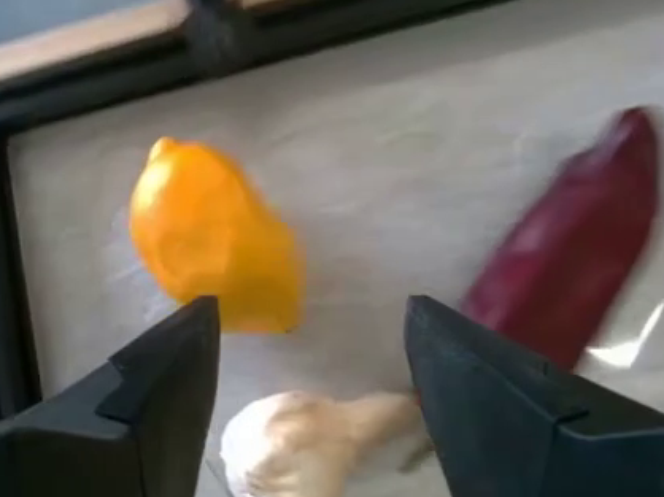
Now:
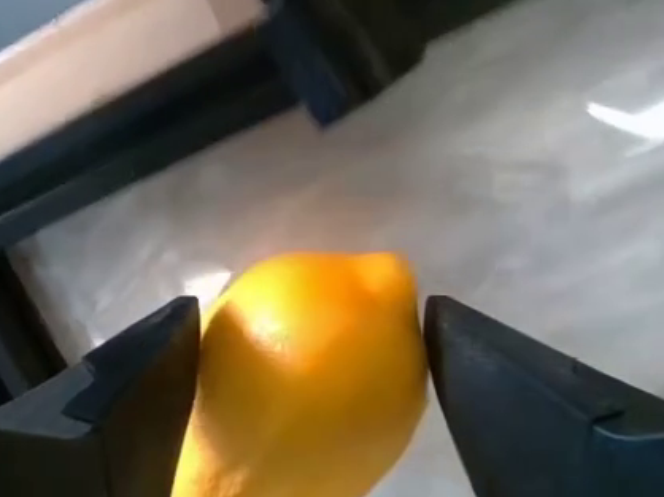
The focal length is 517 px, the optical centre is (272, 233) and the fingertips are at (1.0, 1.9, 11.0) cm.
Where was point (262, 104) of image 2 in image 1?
[177, 63]
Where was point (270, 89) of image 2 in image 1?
[182, 57]
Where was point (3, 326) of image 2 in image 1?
out of view
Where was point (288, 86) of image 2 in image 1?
[191, 56]
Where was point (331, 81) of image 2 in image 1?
[211, 51]
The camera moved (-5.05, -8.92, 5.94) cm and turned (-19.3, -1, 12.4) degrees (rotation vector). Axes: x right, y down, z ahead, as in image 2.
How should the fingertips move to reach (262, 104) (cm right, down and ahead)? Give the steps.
Match in image 1: (177, 63)
Lens distortion: small
With the camera's turn undone = (177, 63) rotated by (19.3, 1, -12.4) degrees = (108, -130)
Disparity in y = -130 - 104 = -234 px
Pixels from centre = -130 - 233 = -363 px
Depth = (focal length * move down - pixels from centre * move ahead) / disparity = (517 * (-8.92) - (-363) * 5.94) / (-234) = (-4611.64 - (-2156.22)) / (-234) = -2455.42 / (-234) = 10.5 cm
Right of the camera = (x - centre x) * depth / focal length = (262 - 272) * 10.5 / 517 = -0.2 cm
Down from the camera = (y - centre y) * depth / focal length = (104 - 233) * 10.5 / 517 = -2.6 cm
Offset = (right, down, depth) - fingertips = (-0.2, -2.6, 10.5) - (1.0, 1.9, 11.0) = (-1.2, -4.5, -0.5) cm
Is that point where the fingertips would close? no
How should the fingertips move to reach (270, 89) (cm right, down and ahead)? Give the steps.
Match in image 1: (182, 57)
Lens distortion: small
With the camera's turn undone = (182, 57) rotated by (19.3, 1, -12.4) degrees = (111, -140)
Disparity in y = -140 - 89 = -229 px
Pixels from centre = -140 - 233 = -373 px
Depth = (focal length * move down - pixels from centre * move ahead) / disparity = (517 * (-8.92) - (-373) * 5.94) / (-229) = (-4611.64 - (-2215.62)) / (-229) = -2396.02 / (-229) = 10.5 cm
Right of the camera = (x - centre x) * depth / focal length = (270 - 272) * 10.5 / 517 = 0.0 cm
Down from the camera = (y - centre y) * depth / focal length = (89 - 233) * 10.5 / 517 = -2.9 cm
Offset = (right, down, depth) - fingertips = (0.0, -2.9, 10.5) - (1.0, 1.9, 11.0) = (-1.0, -4.8, -0.5) cm
Is that point where the fingertips would close? no
